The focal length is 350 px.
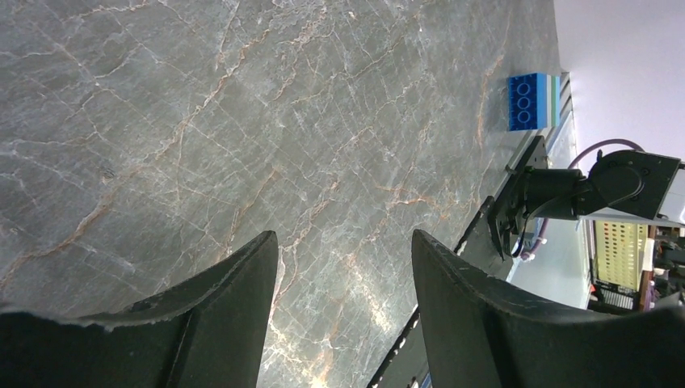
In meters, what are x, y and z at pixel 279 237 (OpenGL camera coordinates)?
(-0.037, -0.023, -0.190)

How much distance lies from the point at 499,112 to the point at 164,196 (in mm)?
368

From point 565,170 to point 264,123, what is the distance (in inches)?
15.28

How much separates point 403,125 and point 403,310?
0.480ft

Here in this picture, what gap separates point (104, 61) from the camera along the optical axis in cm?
12.9

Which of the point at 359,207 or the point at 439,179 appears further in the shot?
the point at 439,179

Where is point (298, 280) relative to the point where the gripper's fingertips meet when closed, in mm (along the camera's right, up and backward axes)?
(-27, -31, -52)

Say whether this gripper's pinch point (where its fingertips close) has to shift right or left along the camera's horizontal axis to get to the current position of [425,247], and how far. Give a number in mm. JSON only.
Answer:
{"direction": "right", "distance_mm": 29}

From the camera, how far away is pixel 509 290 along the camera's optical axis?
0.086 m

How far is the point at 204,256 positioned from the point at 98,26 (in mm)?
100

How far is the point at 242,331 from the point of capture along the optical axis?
0.099 meters

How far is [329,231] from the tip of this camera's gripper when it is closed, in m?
0.068

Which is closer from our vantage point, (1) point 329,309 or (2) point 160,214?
(2) point 160,214

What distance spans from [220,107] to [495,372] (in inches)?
5.91

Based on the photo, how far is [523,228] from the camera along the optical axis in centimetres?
43.3

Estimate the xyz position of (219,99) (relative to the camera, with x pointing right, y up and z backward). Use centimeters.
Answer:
(-6.0, 4.4, -16.1)

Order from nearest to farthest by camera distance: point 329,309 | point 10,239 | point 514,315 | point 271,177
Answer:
1. point 514,315
2. point 10,239
3. point 271,177
4. point 329,309

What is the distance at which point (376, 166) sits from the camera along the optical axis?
0.806 ft

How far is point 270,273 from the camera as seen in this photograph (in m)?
0.133

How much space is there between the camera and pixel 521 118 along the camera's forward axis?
0.414 metres

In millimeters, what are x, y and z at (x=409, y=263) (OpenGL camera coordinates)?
(50, -55, -283)

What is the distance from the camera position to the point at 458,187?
336 mm

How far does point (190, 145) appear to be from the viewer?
15.3cm

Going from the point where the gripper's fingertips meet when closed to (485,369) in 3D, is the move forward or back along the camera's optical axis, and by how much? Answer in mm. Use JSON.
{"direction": "back", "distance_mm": 79}

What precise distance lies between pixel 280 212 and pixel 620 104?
66.9 cm

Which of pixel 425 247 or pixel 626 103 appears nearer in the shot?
pixel 425 247

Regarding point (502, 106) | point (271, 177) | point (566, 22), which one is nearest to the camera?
point (271, 177)
